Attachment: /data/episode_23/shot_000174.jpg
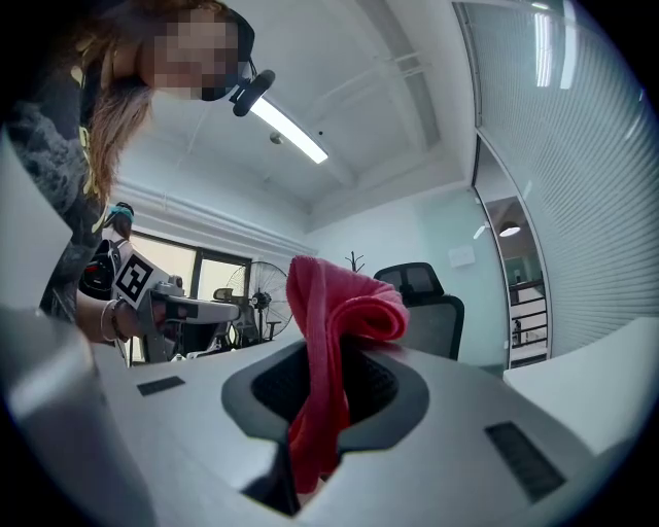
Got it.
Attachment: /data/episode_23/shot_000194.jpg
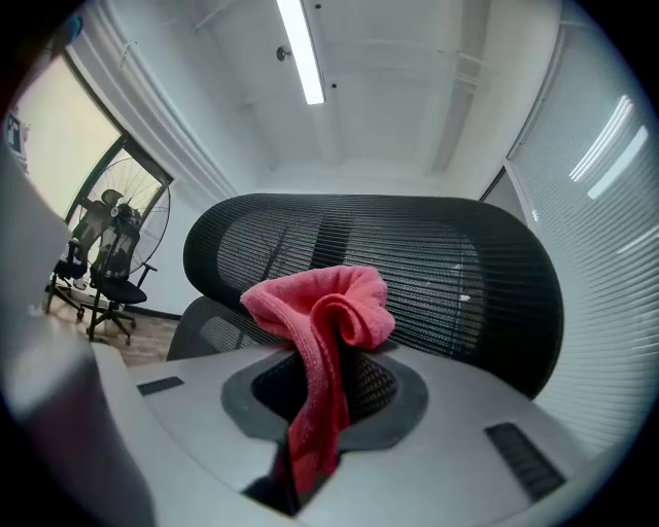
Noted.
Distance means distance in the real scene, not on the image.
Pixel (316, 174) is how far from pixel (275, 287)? 8.8 ft
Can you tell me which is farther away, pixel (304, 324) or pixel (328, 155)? pixel (328, 155)
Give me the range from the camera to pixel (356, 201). 0.5 ft
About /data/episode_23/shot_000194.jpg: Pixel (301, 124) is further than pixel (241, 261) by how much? 5.7 ft
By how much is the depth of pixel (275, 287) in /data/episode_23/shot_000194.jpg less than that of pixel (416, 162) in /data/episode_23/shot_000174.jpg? 6.9 ft
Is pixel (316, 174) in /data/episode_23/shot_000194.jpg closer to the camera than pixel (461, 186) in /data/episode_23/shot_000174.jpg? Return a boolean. false
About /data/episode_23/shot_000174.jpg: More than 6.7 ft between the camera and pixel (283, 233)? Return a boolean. true
